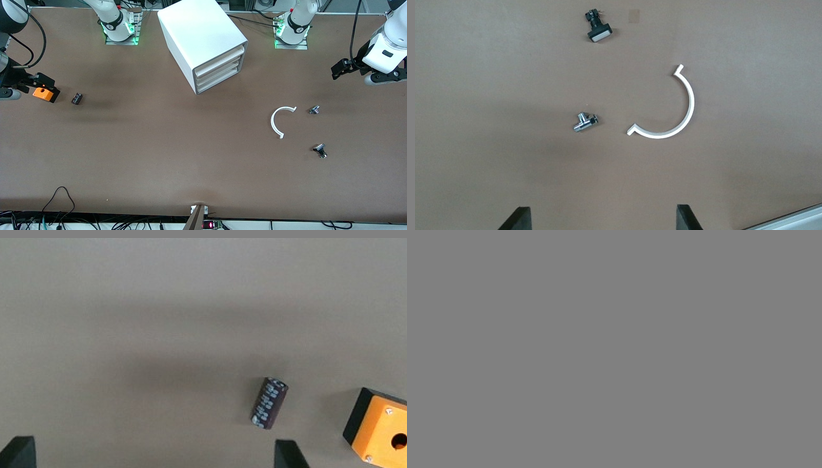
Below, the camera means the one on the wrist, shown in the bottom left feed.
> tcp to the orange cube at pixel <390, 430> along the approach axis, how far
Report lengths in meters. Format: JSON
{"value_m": 0.317}
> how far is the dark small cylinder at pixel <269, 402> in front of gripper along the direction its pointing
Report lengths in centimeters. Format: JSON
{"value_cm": 35.0}
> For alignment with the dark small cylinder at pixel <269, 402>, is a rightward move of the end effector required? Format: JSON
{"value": true}
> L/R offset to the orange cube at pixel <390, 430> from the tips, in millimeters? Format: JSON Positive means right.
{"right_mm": 266}
